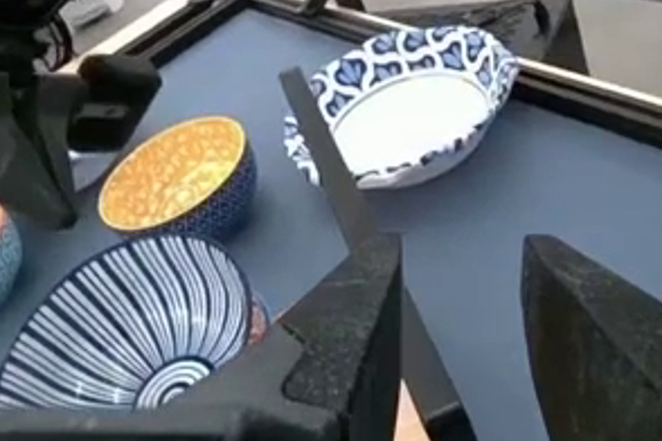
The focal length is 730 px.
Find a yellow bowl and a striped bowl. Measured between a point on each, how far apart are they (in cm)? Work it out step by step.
Yellow bowl: at (185, 156), depth ≈ 59.5 cm
Striped bowl: at (140, 325), depth ≈ 35.8 cm
Difference in the image plane ≈ 9.0 cm
Depth difference = 59.5 - 35.8 = 23.7 cm
Distance = √(difference in the image plane² + depth difference²) = √(9.0² + 23.7²) = 25.4 cm
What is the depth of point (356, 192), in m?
0.253
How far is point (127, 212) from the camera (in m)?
0.549
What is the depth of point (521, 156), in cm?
52.0
